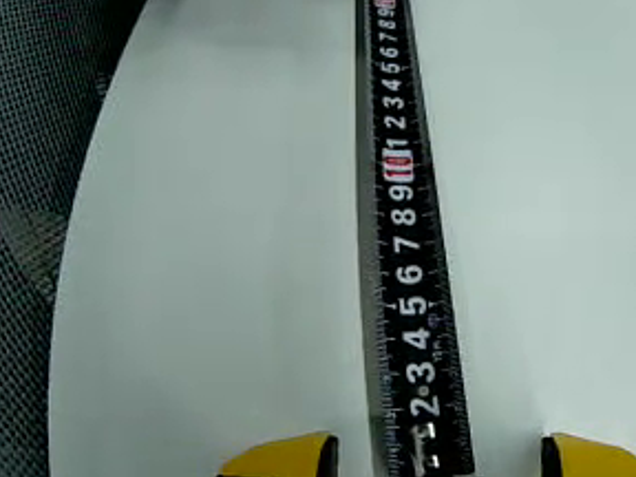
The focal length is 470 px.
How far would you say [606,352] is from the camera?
0.13m

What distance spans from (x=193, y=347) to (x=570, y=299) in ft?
0.42

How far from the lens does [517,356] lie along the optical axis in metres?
0.13

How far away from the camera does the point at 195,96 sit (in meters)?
0.20

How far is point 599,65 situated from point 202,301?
197 millimetres

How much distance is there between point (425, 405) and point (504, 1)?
0.648ft

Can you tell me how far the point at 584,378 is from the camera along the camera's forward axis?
4.93 inches

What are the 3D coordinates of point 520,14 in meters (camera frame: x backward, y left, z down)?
(-0.197, -0.095, -0.112)

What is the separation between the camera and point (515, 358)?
13.3 centimetres

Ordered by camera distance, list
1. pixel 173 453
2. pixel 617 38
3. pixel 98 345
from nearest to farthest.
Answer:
pixel 173 453
pixel 98 345
pixel 617 38

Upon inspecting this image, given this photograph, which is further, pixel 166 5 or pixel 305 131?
pixel 166 5

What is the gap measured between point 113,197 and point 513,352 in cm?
16.5

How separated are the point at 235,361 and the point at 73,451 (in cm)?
7.6

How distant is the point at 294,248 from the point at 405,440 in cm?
7.5

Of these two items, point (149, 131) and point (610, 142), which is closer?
point (610, 142)

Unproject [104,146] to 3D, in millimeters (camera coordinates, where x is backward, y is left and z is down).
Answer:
(-201, 102, -40)

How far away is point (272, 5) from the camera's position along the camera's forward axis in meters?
0.23

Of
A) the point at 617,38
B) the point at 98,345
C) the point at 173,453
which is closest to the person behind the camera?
the point at 173,453

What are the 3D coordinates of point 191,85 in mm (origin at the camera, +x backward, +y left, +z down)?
(-208, 63, -69)

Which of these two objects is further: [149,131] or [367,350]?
[149,131]

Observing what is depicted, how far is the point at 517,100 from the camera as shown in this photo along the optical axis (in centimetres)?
17.4

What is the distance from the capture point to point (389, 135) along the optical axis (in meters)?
0.16

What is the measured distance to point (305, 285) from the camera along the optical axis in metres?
0.16
